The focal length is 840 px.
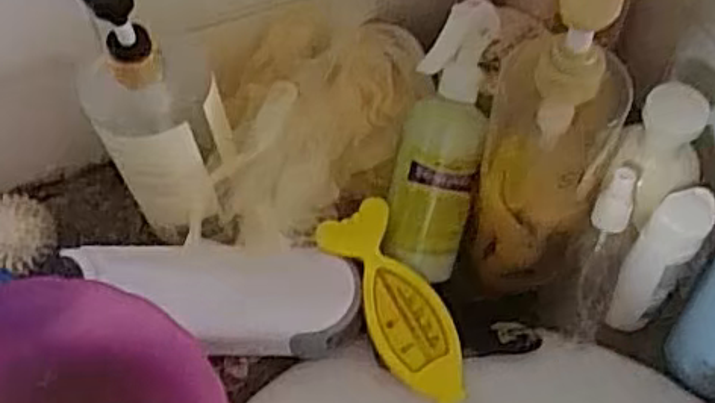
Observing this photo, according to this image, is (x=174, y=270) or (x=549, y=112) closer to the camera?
(x=549, y=112)

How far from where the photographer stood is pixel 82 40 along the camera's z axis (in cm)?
53.6

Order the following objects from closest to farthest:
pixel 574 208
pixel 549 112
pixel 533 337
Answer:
pixel 549 112 → pixel 574 208 → pixel 533 337

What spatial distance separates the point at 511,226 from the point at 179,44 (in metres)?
0.254

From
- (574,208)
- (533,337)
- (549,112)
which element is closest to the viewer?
(549,112)

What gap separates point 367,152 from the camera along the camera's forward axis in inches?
22.86

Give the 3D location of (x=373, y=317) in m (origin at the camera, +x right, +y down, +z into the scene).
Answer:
(0.011, 0.077, 0.560)

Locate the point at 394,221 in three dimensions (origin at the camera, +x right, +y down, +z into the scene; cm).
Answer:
(2.5, 1.4, 56.1)

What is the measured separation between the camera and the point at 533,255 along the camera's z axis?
1.812 ft

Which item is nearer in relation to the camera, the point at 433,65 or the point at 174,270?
the point at 433,65

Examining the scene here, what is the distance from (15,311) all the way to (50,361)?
4.1cm

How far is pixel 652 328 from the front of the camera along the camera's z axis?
1.954 ft

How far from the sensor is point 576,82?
442mm

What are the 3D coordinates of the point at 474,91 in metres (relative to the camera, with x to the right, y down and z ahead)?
(0.078, -0.073, 0.560)

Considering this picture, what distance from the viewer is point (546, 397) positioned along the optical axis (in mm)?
546

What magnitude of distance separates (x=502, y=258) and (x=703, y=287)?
0.424ft

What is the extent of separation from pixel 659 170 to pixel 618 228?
0.048 metres

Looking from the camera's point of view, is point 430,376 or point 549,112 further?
point 430,376

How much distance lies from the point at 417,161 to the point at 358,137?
48mm

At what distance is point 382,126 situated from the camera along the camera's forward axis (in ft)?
1.919

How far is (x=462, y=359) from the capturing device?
557 millimetres

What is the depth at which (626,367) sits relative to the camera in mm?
546

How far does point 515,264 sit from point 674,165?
0.121m
